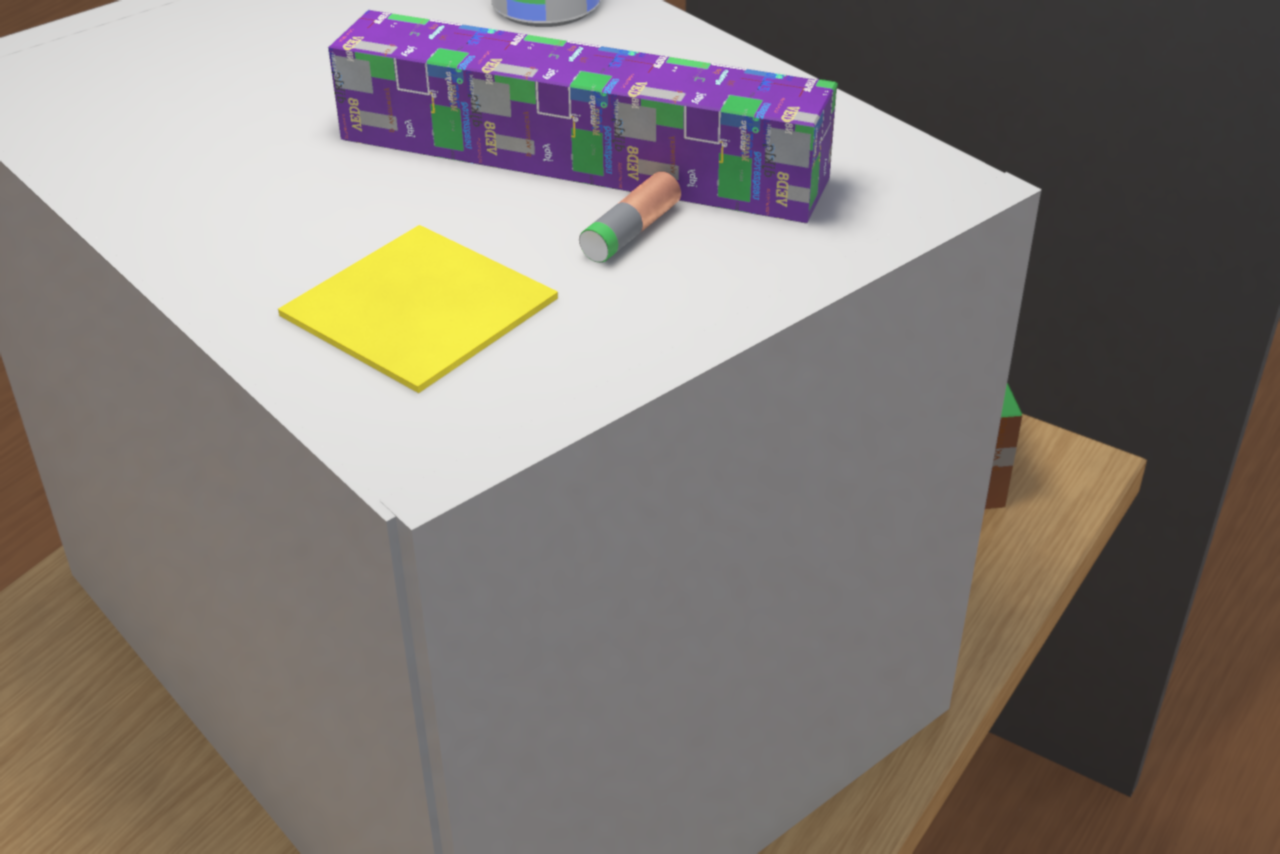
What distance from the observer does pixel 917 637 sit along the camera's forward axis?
0.784 m

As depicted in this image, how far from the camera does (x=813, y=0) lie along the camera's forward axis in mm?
1302

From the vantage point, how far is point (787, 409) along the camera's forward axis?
1.994 feet

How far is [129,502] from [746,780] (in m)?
0.313

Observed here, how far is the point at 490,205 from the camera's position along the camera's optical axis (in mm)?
646

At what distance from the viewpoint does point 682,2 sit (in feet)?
9.773

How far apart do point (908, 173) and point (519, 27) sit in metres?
0.214

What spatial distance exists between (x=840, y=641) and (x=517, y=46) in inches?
11.70

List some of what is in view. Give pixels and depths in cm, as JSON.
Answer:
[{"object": "battery", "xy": [629, 217], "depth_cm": 61.5}, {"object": "box", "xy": [586, 112], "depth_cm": 63.5}]

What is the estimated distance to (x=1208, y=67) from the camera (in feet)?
3.771

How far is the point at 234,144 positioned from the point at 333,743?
25.3cm

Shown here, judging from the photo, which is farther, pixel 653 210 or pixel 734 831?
pixel 734 831

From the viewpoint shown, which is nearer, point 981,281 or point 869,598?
point 981,281

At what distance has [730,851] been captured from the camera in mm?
765

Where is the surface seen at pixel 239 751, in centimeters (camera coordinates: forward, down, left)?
(79.6, 15.9, 19.7)

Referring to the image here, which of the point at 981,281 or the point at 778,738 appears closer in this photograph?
the point at 981,281

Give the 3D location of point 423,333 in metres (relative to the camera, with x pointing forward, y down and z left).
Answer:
(0.574, -0.033, 0.077)

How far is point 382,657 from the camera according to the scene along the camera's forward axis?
0.564 metres
